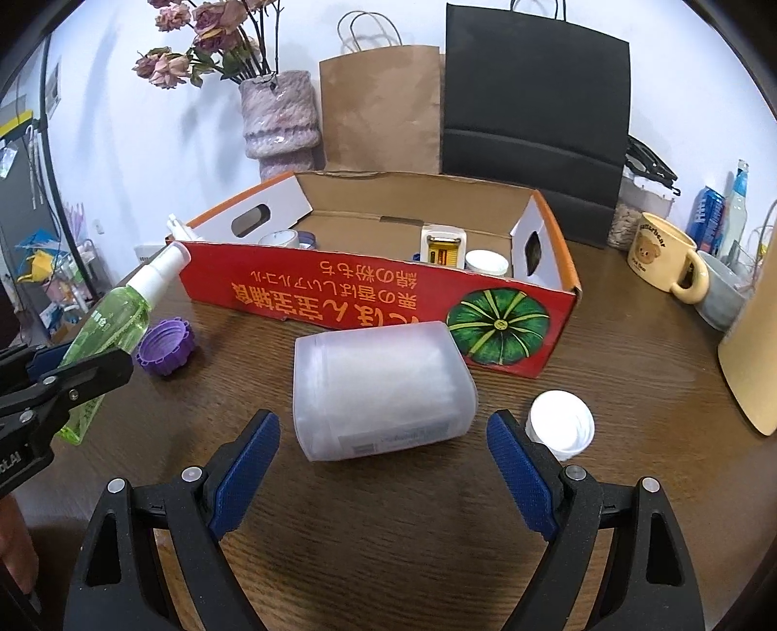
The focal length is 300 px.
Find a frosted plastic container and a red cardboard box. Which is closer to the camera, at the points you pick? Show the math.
Frosted plastic container: pixel (381, 389), depth ≈ 13.1 cm
Red cardboard box: pixel (365, 220), depth ≈ 37.4 cm
Compare the depths: 13.1 < 37.4
Answer: frosted plastic container
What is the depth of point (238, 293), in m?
0.218
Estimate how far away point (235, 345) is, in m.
0.207
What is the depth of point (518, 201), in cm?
29.6
